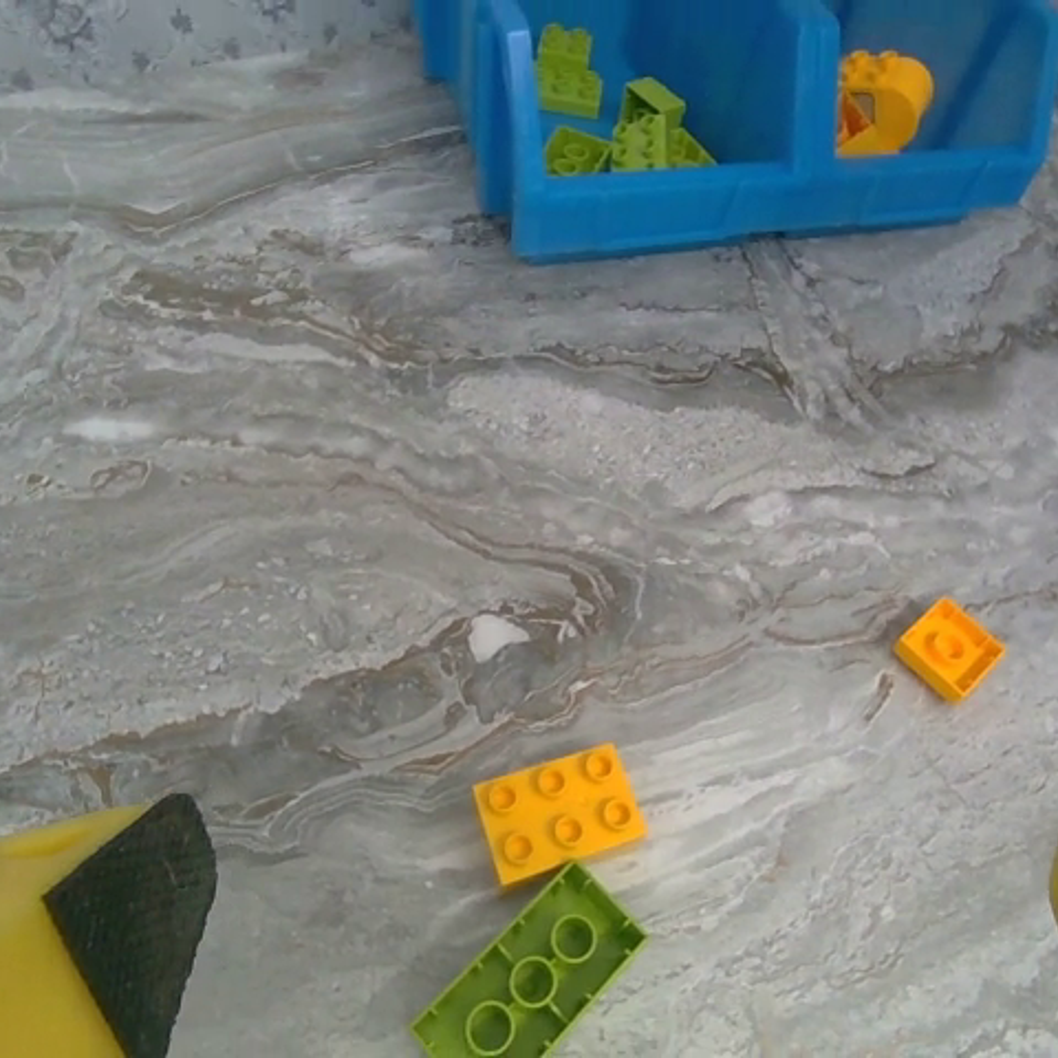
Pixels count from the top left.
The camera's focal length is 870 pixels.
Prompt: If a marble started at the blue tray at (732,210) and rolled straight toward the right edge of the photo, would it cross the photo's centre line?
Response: No

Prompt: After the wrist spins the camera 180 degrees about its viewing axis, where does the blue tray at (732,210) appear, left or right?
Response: Left

